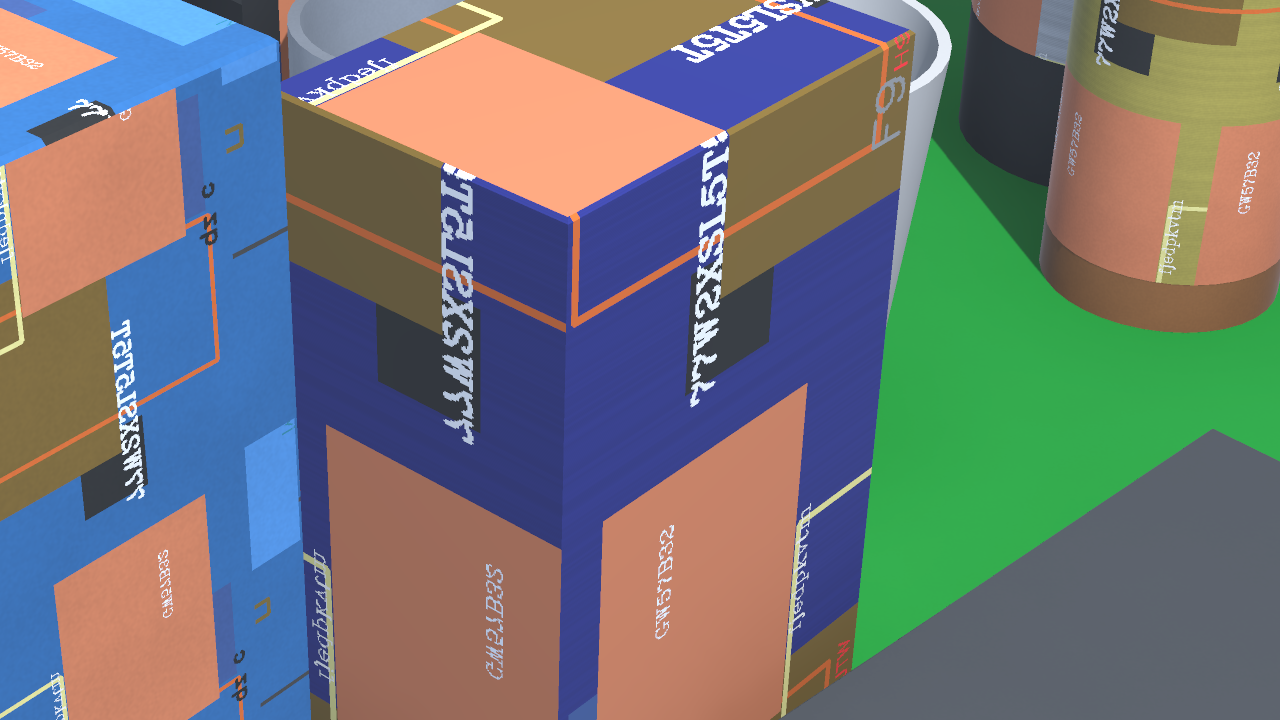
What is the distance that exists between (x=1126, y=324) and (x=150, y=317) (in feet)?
1.327

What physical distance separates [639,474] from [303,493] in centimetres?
7.3

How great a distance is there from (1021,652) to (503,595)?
4.99 inches

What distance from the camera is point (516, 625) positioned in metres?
0.458

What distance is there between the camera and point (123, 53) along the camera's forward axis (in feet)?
1.069

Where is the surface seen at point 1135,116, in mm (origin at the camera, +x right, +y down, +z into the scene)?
(129, -63, 654)

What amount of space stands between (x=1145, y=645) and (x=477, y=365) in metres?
0.174

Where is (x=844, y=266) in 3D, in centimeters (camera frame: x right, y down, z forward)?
(3.9, -1.8, 48.3)

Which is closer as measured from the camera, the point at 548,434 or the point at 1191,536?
the point at 548,434

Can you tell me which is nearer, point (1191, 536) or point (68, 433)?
point (68, 433)

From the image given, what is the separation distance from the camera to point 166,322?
13.16 inches

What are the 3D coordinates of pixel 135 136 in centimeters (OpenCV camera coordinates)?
(-6.3, -2.8, 31.7)

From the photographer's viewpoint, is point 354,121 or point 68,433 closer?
point 68,433

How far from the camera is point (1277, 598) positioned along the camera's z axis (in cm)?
54.5

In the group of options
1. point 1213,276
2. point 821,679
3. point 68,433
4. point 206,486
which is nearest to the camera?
point 68,433

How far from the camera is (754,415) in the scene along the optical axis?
477 millimetres

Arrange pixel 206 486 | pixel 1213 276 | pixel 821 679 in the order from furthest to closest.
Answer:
1. pixel 1213 276
2. pixel 821 679
3. pixel 206 486

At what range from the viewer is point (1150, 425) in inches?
25.34

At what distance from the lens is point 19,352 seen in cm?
31.4

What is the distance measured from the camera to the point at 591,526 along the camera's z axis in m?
0.445

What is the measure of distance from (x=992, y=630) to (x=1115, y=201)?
17.7 centimetres

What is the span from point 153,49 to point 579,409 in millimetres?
124

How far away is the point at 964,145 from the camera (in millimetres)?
772
